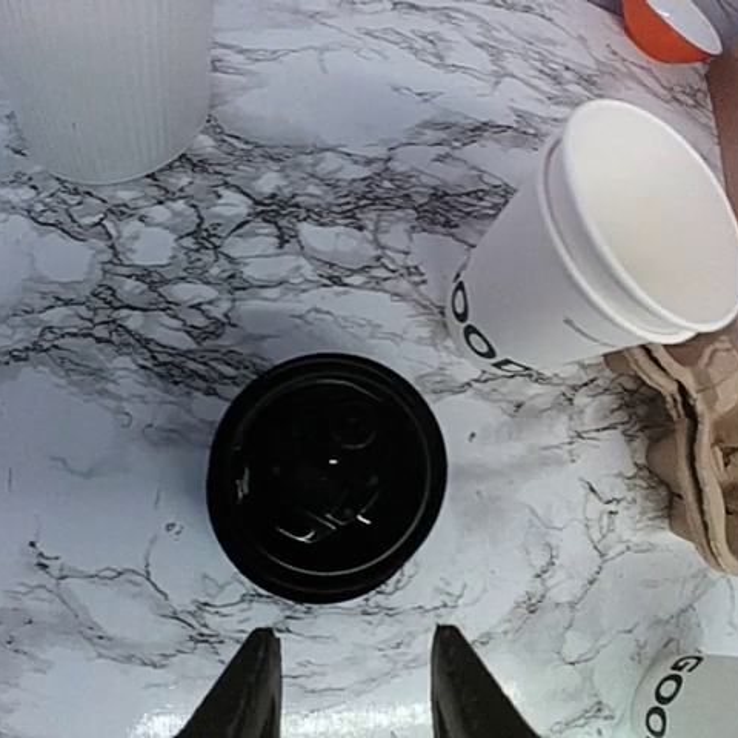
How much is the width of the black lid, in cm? The span of the black lid from edge to edge is 9.2 centimetres.
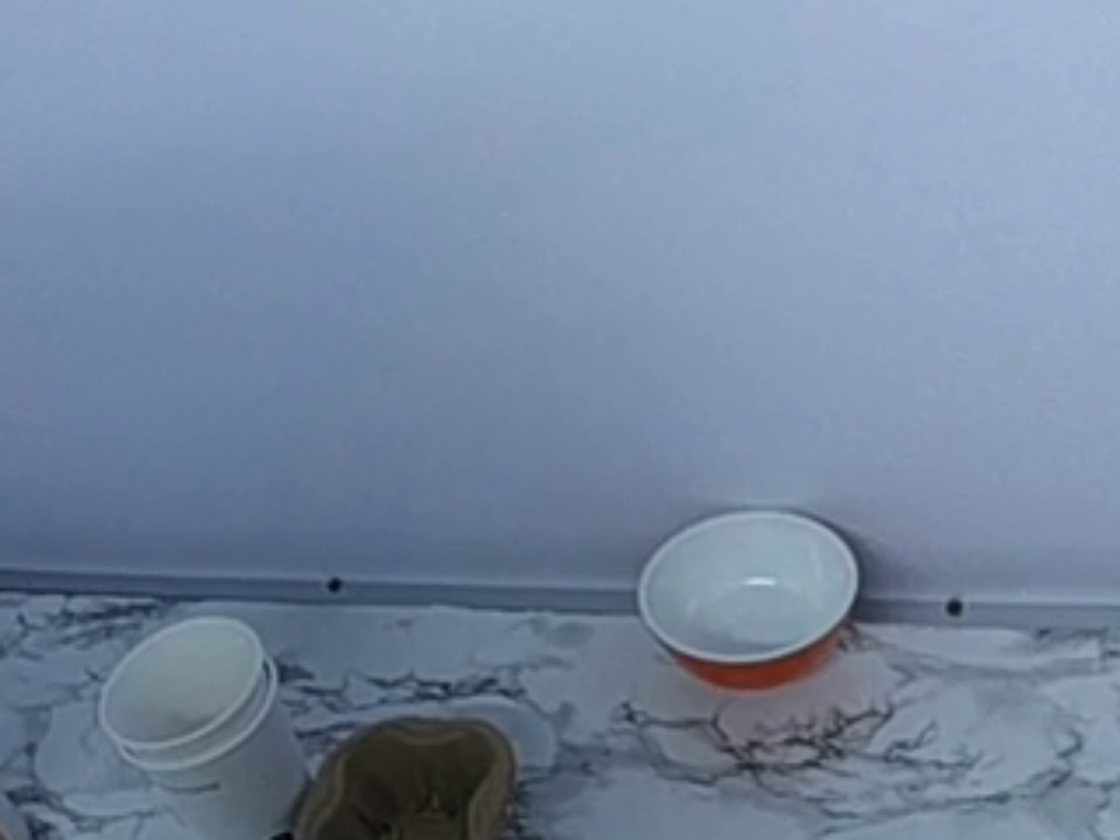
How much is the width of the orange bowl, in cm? The span of the orange bowl from edge to edge is 11.6 centimetres.
